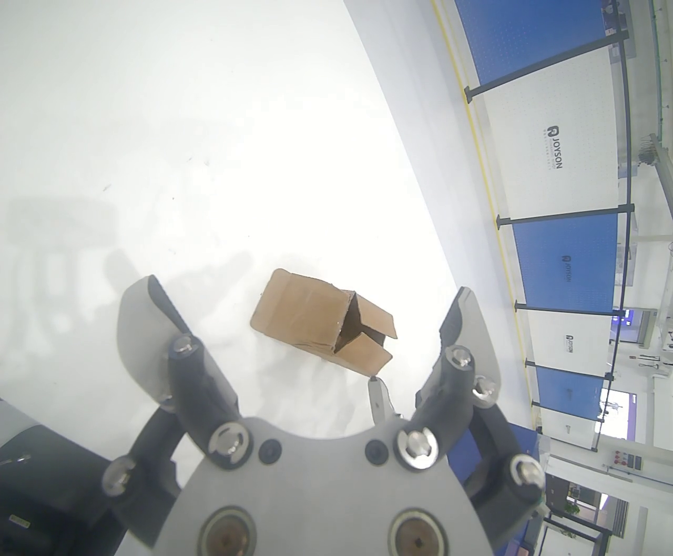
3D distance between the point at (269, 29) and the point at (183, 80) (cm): 14.2
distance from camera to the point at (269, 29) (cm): 28.6
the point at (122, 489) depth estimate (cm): 6.2
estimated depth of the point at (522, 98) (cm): 216.8
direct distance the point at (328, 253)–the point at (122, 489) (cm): 31.7
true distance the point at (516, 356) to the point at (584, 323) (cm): 109.6
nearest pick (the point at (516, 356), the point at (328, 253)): point at (328, 253)
